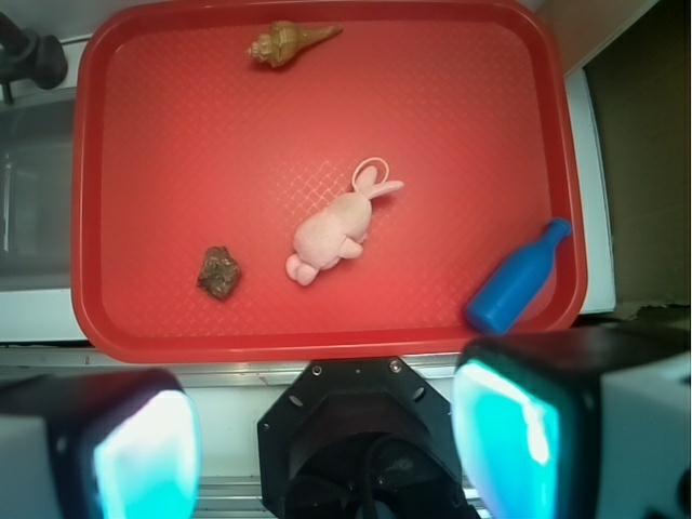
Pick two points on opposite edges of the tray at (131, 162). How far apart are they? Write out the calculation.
True size ≈ 40.7 cm
Edge pixels: (74, 181), (577, 181)
Apparent size = 577 - 74 = 503 px
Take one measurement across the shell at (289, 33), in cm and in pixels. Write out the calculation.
True size ≈ 2.5 cm
Edge pixels: (283, 22), (300, 51)
Apparent size = √((300 - 283)² + (51 - 22)²) = 34 px
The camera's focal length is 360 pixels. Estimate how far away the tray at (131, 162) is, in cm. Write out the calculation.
Distance from the camera = focal length · true size / apparent size = 360 · 40.7 / 503 = 29.1 cm
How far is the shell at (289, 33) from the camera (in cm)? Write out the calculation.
Distance from the camera = focal length · true size / apparent size = 360 · 2.5 / 34 = 26.5 cm
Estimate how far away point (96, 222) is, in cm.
28.0
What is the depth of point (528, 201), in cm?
29.1
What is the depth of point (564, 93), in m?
0.290
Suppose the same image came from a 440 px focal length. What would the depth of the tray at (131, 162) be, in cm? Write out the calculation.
Distance from the camera = focal length · true size / apparent size = 440 · 40.7 / 503 = 35.6 cm
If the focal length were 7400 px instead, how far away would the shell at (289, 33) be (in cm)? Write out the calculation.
Distance from the camera = focal length · true size / apparent size = 7400 · 2.5 / 34 = 544.1 cm
